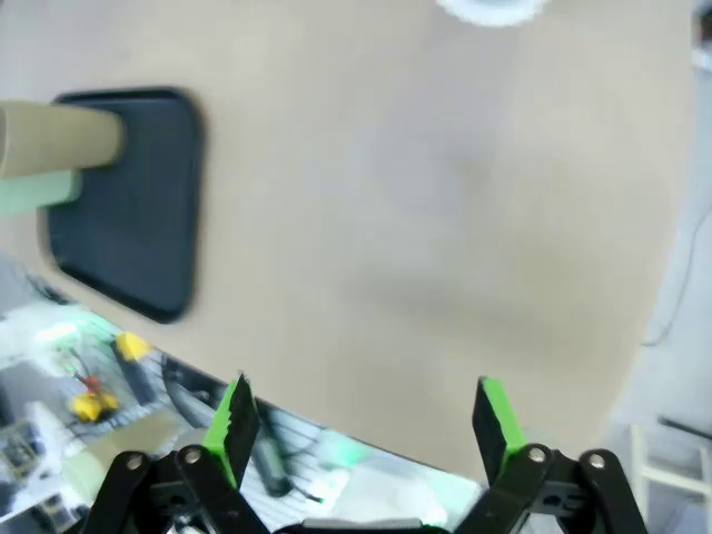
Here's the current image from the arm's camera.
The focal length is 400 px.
distance camera pixel 181,36 -> 0.346 m
distance camera pixel 648,275 -> 0.264 m
distance camera the tray at pixel 128,213 -> 0.421 m
distance camera pixel 533,436 -> 0.318 m
distance camera pixel 461,422 -> 0.342 m
distance camera pixel 131,122 -> 0.389 m
Pixel 544,87 nearer to the lens than pixel 263,376? Reply YES or NO. -> YES
